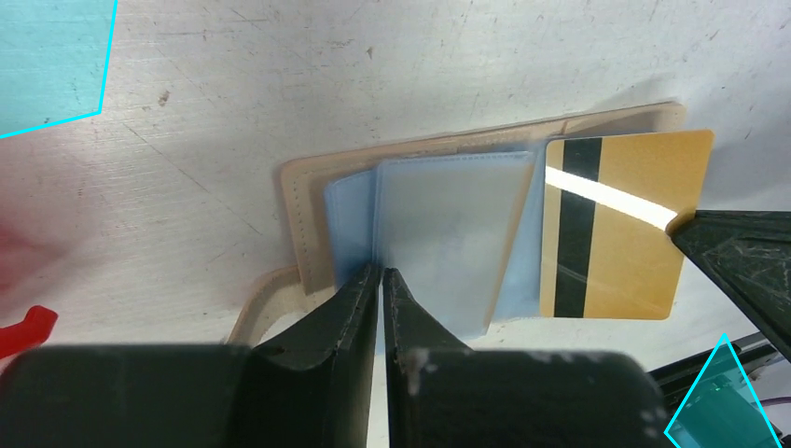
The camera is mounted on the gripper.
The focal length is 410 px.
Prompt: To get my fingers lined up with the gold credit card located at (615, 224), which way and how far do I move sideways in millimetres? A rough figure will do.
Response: right: 93

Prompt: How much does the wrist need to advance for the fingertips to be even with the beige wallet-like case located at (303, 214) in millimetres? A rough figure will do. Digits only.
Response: 7

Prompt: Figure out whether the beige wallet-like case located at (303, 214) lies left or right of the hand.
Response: left

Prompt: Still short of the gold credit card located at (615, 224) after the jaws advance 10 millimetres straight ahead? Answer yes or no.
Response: yes

